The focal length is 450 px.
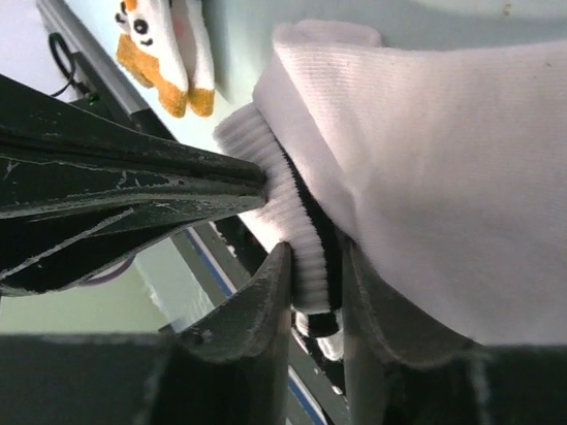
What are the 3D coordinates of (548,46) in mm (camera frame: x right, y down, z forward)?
(47, -29, 74)

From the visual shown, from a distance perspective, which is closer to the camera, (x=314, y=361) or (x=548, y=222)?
(x=548, y=222)

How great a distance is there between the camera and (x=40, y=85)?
2.323 ft

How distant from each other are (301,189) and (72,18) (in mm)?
499

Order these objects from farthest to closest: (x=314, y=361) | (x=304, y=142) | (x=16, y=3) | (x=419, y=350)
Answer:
(x=16, y=3)
(x=314, y=361)
(x=304, y=142)
(x=419, y=350)

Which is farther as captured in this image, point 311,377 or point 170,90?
point 311,377

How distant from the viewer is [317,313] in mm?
135

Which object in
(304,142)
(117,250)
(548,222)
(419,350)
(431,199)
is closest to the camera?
(419,350)

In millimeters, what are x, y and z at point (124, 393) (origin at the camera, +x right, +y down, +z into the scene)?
(-11, 13, 33)

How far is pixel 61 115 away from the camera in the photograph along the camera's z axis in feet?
0.378

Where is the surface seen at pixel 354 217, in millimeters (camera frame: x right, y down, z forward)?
(21, 1, 129)

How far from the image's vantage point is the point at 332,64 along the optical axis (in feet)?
0.342

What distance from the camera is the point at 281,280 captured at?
11.1cm

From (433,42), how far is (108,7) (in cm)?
29.5

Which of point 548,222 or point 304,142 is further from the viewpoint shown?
point 304,142

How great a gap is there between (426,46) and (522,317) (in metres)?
0.069

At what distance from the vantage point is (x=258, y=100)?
0.459 ft

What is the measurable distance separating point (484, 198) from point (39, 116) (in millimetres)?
107

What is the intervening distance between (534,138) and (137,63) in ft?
0.623

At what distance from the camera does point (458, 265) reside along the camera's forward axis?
0.366ft

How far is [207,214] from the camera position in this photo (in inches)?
5.74

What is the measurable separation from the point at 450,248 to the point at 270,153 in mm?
63

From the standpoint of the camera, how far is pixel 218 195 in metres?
0.132
